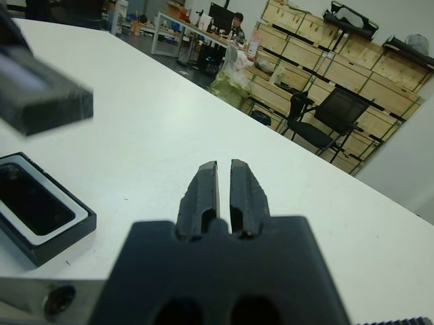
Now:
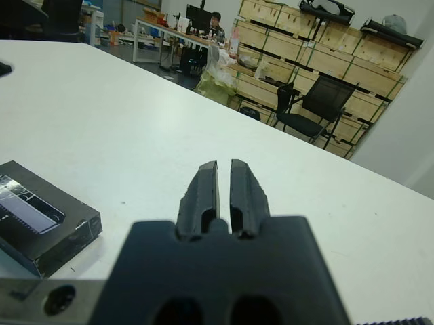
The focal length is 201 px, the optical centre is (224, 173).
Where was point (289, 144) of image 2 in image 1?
[296, 155]
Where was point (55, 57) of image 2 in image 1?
[75, 43]
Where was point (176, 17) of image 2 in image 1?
[199, 13]
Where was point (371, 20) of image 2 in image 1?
[394, 37]
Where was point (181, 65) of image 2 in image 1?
[198, 62]
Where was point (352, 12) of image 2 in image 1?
[376, 27]
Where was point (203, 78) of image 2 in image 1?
[219, 77]
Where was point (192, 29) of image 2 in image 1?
[213, 27]
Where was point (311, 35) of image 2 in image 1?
[332, 46]
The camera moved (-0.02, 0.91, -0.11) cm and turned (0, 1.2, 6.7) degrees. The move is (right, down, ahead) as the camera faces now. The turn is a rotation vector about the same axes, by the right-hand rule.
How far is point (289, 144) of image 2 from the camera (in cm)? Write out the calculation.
Same point in image 1: (296, 155)
Lens distortion: small
Corrected for the turn = (296, 155) rotated by (0, -1.2, -6.7) degrees = (289, 147)
Parallax in y = 147 - 144 = 3 px, too small to triangulate
Estimated depth ≈ 52.0 cm
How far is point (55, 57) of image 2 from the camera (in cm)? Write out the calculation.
Same point in image 1: (75, 43)
Lens distortion: small
Corrected for the turn = (75, 43) rotated by (0, -1.2, -6.7) degrees = (54, 60)
Parallax in y = 60 - 57 = 3 px, too small to triangulate
Estimated depth ≈ 53.4 cm
